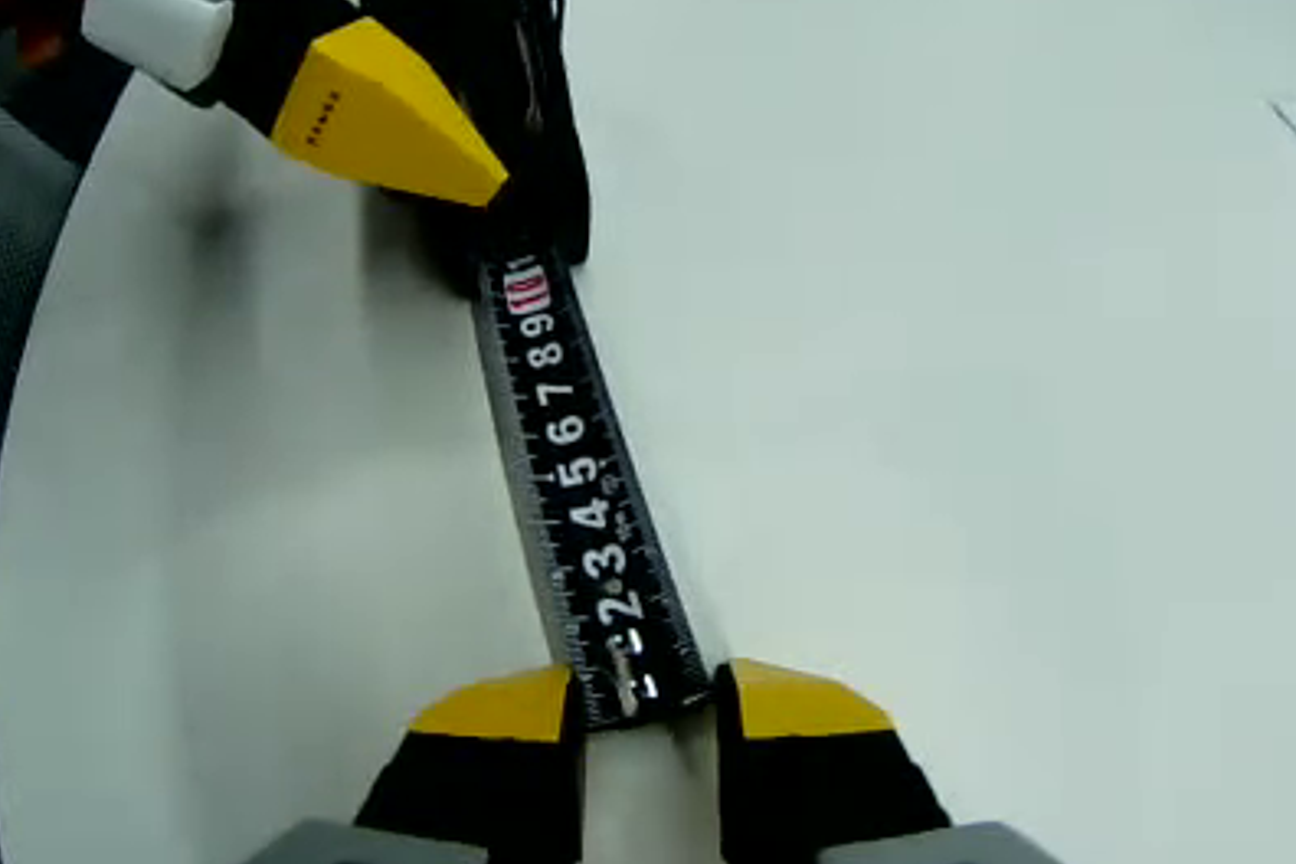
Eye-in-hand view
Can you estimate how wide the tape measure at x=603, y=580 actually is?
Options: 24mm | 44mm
24mm
